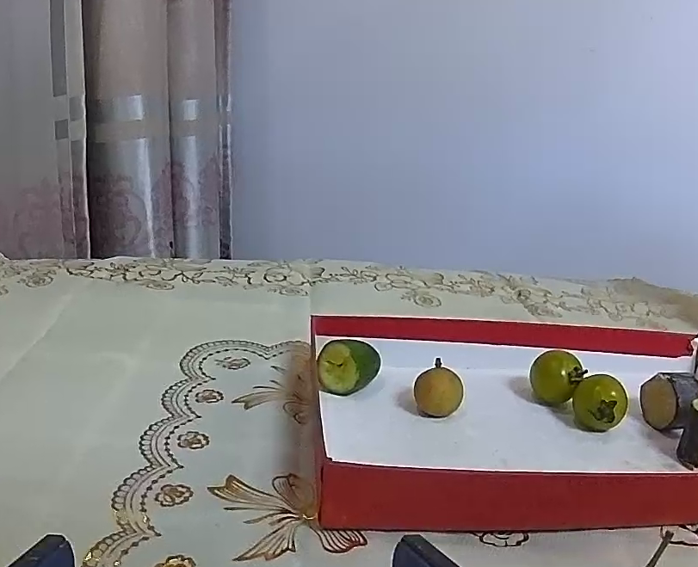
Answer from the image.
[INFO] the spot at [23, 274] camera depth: 590 mm
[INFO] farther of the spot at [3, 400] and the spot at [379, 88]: The spot at [379, 88]
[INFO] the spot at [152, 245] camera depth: 971 mm
